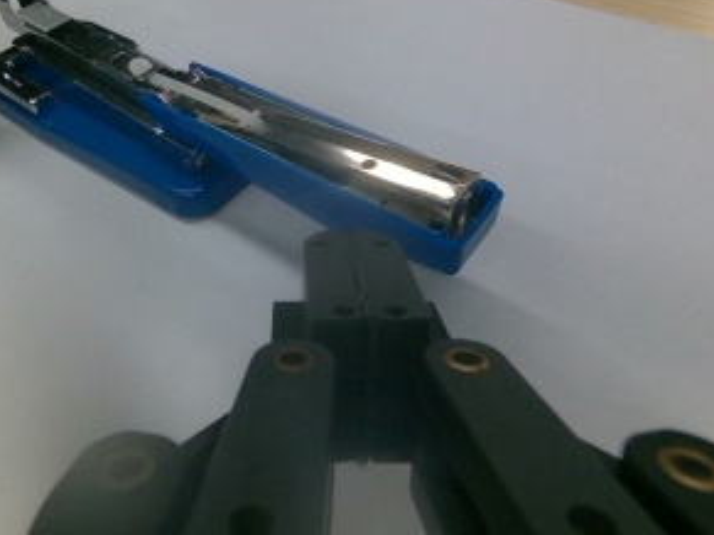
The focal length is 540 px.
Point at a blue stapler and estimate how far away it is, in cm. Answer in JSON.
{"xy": [190, 136], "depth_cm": 16.8}
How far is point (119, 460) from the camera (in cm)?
5.5
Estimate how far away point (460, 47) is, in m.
0.234
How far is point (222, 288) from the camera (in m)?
0.159
